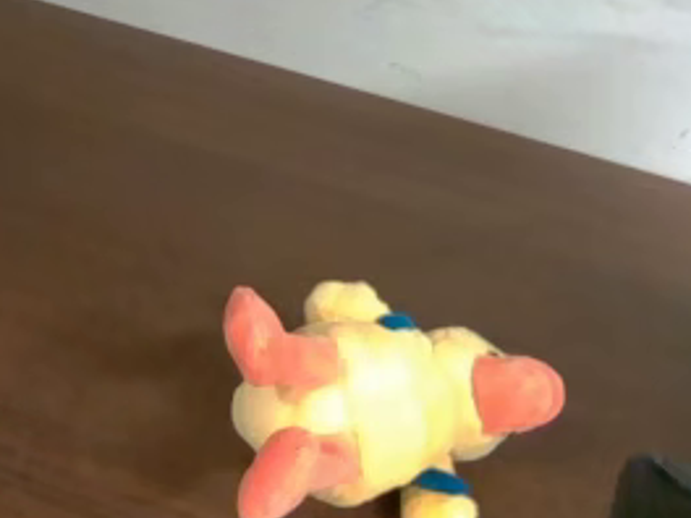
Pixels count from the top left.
Between the spot at pixel (472, 215) and the spot at pixel (64, 446), the more distant from the lens is the spot at pixel (472, 215).
From the look of it, the spot at pixel (53, 466) is 30 cm from the camera.
The distance from the camera to the spot at pixel (58, 435) is 31 cm.
The range from the camera to the spot at pixel (535, 453) is 37 cm.
Along the camera's viewing axis, the spot at pixel (108, 341) is 35 cm out.
Relative to the camera, the spot at pixel (297, 66) sits at a depth of 63 cm.
distance from the spot at pixel (297, 66) to the spot at pixel (108, 341) is roughly 34 cm
The vector from the spot at pixel (53, 466) to the spot at pixel (535, 453) has a length of 19 cm.
